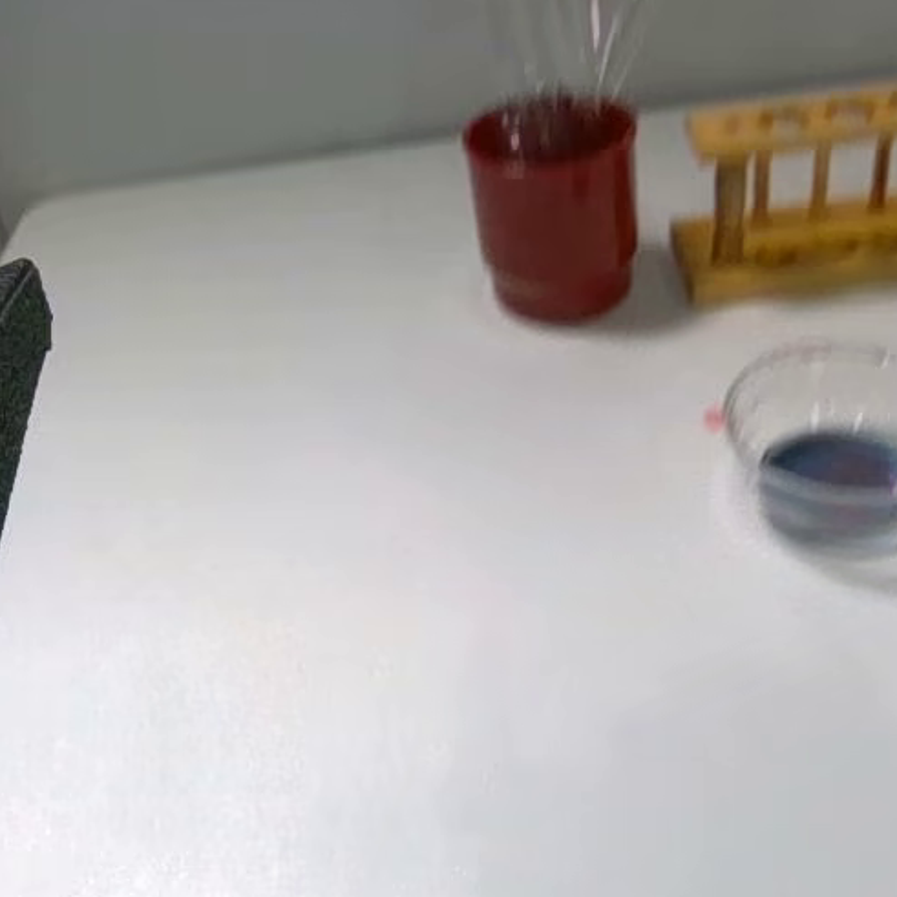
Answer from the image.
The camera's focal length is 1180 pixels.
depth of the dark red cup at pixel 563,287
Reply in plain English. The dark red cup at pixel 563,287 appears at a camera distance of 55.7 centimetres.
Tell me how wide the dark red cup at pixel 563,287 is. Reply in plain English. Side to side, the width of the dark red cup at pixel 563,287 is about 7.3 centimetres.
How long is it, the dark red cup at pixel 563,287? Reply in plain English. In the real world, the longest dimension of the dark red cup at pixel 563,287 is about 10.9 centimetres.
